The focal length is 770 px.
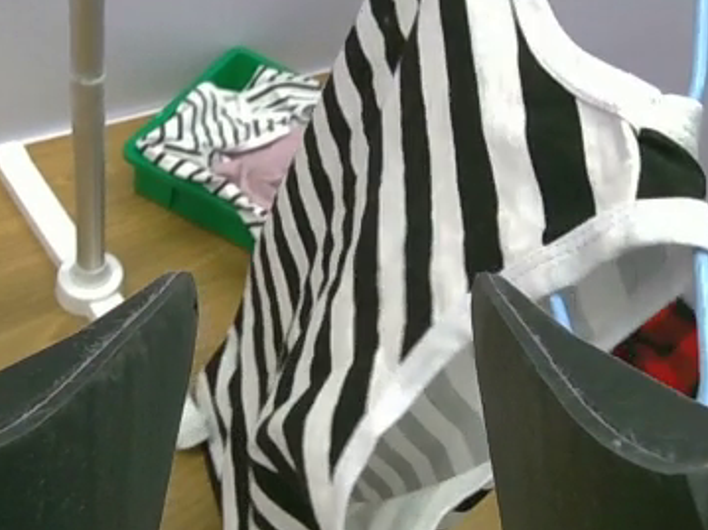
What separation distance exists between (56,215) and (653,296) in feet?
2.132

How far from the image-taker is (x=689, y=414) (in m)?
0.081

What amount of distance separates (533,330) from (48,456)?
0.214ft

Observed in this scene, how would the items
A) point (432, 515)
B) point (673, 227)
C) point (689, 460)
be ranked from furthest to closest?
point (432, 515) > point (673, 227) > point (689, 460)

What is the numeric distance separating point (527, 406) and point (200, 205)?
70.0 centimetres

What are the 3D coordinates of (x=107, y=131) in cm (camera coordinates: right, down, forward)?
(-27.7, -15.1, 86.3)

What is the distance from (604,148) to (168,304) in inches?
4.76

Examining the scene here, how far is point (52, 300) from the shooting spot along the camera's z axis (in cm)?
70.4

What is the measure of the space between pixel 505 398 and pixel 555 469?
3.0cm

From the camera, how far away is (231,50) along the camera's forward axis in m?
0.917

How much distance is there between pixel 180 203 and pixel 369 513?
56.3 centimetres

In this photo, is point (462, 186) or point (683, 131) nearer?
point (683, 131)

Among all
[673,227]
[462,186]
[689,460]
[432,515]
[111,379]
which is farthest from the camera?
[432,515]

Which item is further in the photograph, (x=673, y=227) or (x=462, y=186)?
(x=462, y=186)

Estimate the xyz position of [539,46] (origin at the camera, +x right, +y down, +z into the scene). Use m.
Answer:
(0.050, -0.059, 0.203)

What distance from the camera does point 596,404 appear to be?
0.278 ft

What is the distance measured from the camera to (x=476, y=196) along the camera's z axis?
227mm

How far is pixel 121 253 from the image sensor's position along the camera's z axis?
2.490 ft

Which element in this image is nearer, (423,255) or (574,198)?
(574,198)

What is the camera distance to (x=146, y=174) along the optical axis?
77.8cm

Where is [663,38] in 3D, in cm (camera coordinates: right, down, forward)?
(32.7, -23.9, 78.8)

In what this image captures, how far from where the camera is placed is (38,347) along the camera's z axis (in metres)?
0.673

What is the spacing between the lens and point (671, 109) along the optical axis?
190 mm
